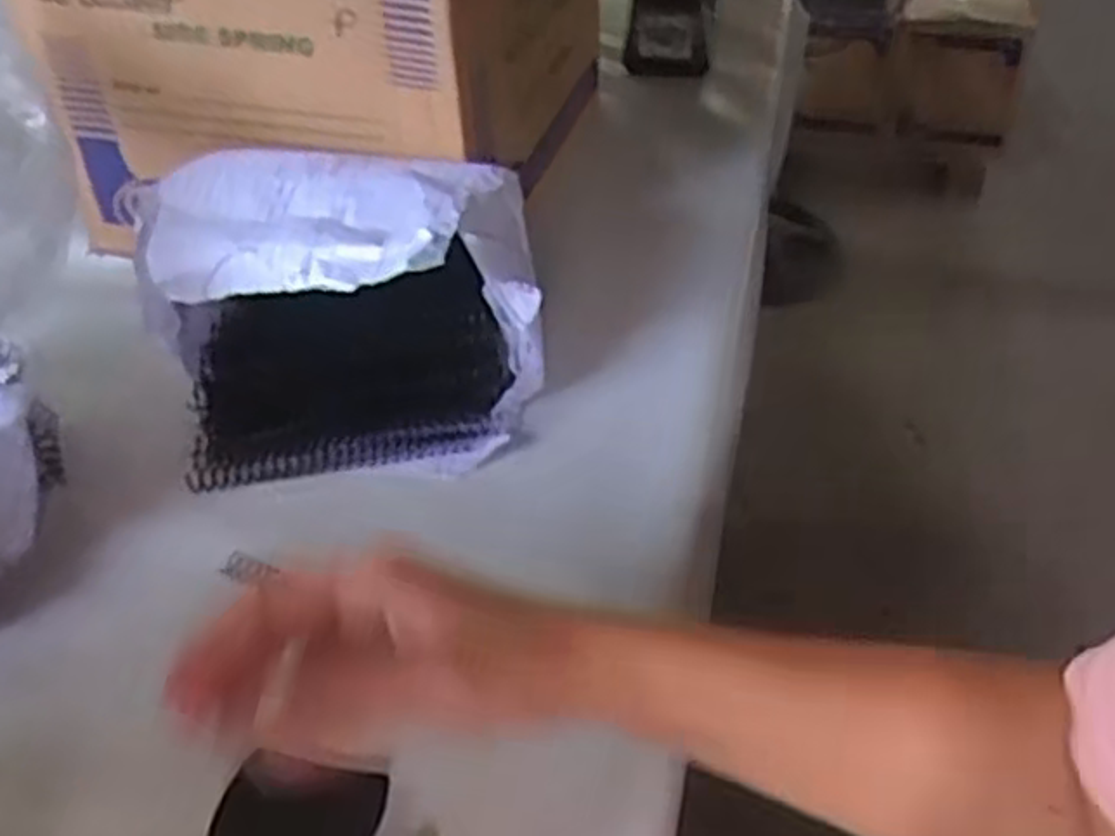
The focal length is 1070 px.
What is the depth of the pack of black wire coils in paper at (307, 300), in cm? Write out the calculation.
Endpoints: (140, 297), (542, 297)
Physical span ≈ 21.6 cm
Span in the image = 542 − 140 = 402 px
Distance from the camera = focal length × physical span / span in the image = 1070 × 21.6 / 402 = 57.5 cm
